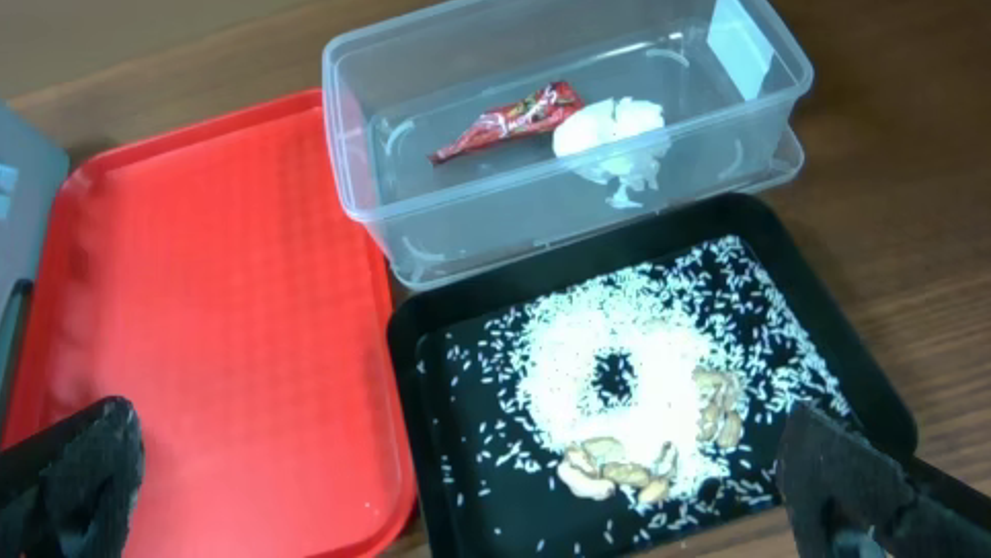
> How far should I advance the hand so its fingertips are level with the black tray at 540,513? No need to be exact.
205 millimeters
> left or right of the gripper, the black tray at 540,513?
Right
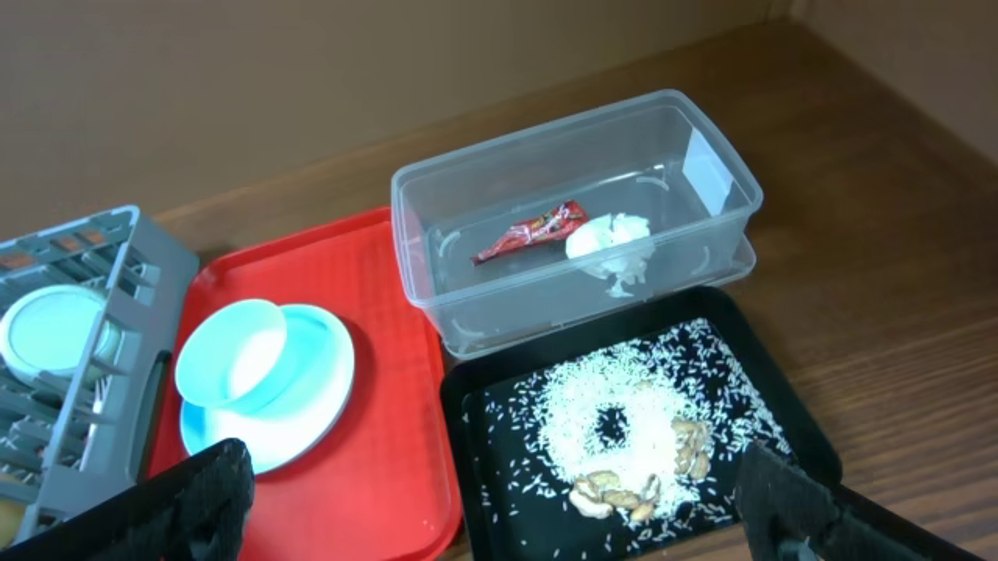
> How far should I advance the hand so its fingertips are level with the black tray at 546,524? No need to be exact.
210 millimeters
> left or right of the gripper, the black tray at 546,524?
Right
